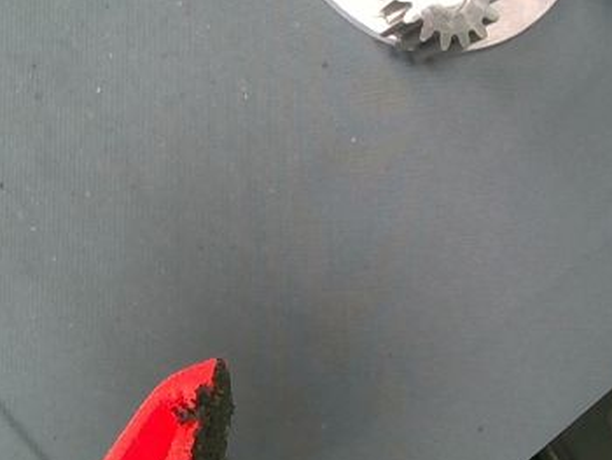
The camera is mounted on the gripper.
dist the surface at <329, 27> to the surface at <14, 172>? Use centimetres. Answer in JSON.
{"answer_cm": 12.4}
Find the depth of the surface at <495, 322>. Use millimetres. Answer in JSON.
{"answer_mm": 287}
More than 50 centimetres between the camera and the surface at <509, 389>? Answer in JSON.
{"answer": false}
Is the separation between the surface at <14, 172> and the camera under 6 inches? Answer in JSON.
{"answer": false}
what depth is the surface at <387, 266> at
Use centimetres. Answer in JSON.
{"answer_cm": 27.3}
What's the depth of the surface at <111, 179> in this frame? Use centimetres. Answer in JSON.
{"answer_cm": 24.4}
